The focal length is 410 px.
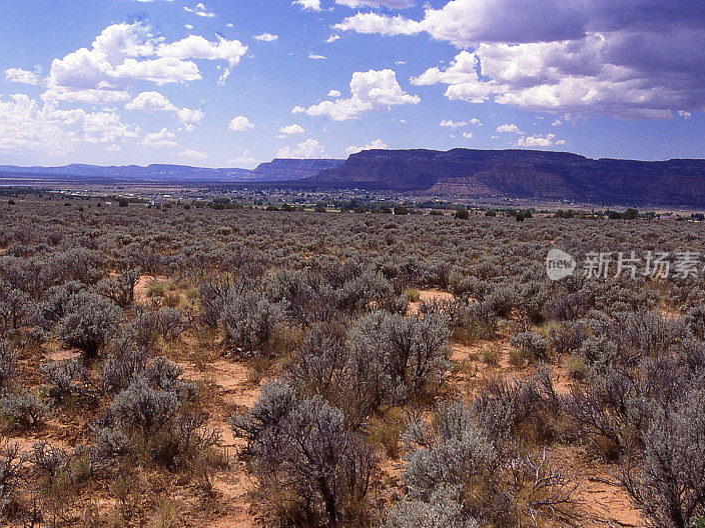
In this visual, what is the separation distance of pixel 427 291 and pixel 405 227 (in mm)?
16455

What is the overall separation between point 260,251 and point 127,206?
129 ft

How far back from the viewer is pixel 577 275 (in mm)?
11455

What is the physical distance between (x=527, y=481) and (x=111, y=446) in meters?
3.95

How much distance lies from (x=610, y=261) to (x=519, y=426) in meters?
13.2

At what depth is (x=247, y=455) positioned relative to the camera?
4330mm

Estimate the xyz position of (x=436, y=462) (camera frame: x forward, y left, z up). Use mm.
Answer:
(3305, -679, -1607)

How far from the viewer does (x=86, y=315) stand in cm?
660

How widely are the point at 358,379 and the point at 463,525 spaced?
2742mm

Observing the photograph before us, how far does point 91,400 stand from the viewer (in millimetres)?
5292

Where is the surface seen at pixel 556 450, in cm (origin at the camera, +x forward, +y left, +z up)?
(431, -217, -199)

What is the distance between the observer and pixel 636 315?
289 inches

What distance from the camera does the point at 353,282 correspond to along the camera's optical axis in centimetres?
924

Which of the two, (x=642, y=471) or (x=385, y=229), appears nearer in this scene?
(x=642, y=471)

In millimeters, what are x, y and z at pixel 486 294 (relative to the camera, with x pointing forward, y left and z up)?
(10440, -3436, -785)

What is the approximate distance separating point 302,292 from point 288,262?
18.0 ft

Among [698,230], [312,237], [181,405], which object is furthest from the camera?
[698,230]

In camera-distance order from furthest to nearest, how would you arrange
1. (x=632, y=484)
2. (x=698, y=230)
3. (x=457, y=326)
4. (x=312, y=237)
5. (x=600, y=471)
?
1. (x=698, y=230)
2. (x=312, y=237)
3. (x=457, y=326)
4. (x=600, y=471)
5. (x=632, y=484)

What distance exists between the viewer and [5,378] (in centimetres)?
548

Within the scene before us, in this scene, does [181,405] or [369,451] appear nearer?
[369,451]

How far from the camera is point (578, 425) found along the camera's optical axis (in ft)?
14.5

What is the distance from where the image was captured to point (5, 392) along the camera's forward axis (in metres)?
5.30

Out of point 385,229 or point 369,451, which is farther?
point 385,229
